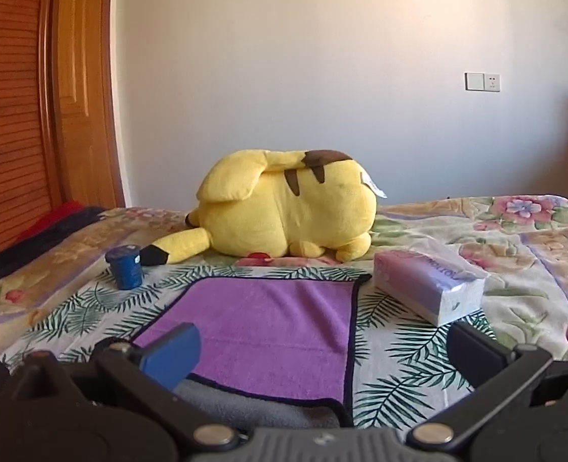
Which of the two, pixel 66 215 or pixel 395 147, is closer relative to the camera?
pixel 66 215

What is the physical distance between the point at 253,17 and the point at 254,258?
1374 mm

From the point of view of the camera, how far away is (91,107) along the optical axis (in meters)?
1.710

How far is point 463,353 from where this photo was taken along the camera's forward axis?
0.350 ft

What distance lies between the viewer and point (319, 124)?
1688 millimetres

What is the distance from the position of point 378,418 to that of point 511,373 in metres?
0.279

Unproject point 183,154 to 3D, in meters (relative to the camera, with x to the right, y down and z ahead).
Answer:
(-0.535, -0.404, 1.903)

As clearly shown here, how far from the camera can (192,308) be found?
1.765 ft

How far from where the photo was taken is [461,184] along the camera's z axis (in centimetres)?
159.5

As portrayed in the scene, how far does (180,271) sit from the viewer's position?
68.6 centimetres

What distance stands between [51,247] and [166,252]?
1.153ft

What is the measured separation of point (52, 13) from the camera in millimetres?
809

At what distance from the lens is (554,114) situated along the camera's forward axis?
135.2cm

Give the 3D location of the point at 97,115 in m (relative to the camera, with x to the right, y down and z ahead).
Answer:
(-1.012, -0.611, 1.759)

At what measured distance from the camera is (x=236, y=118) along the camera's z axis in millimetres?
1774

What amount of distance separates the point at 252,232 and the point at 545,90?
5.061 ft

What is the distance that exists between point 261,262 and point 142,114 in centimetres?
153.1

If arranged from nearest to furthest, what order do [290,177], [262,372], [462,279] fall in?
[262,372]
[462,279]
[290,177]

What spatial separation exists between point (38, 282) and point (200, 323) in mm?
435

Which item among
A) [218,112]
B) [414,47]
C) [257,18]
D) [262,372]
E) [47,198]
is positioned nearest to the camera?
[262,372]

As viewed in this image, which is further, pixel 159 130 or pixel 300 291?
pixel 159 130

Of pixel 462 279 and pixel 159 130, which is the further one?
pixel 159 130

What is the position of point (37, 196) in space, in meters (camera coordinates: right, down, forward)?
(-0.711, -0.100, 0.896)
